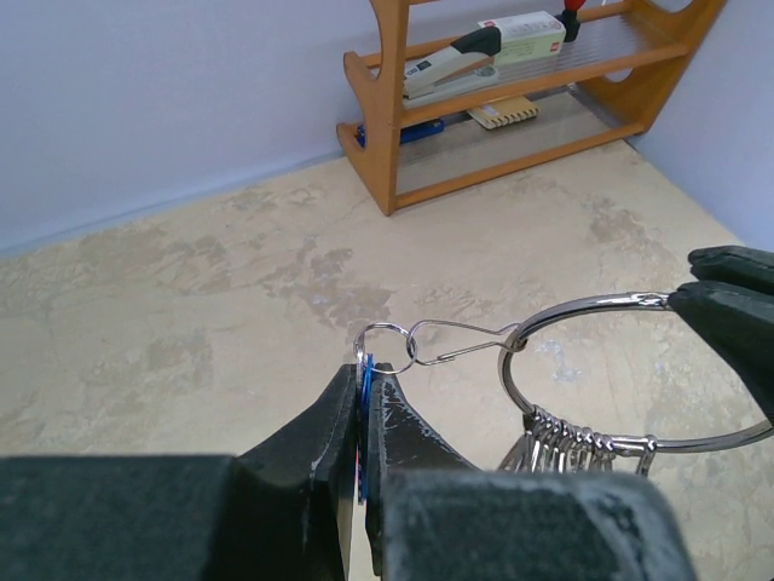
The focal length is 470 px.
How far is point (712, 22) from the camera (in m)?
0.65
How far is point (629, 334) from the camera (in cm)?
56.9
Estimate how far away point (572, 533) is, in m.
0.03
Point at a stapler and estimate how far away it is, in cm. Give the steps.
Location: (426, 87)
Opposite edges: (445, 48), (460, 94)
Size in pixels = sqrt((460 - 445)^2 + (94 - 48)^2) = 48 px
Physical size: about 5.6 cm
Distance from the camera = focal length * physical size / size in pixels = 470 * 5.6 / 48 = 54.8 cm
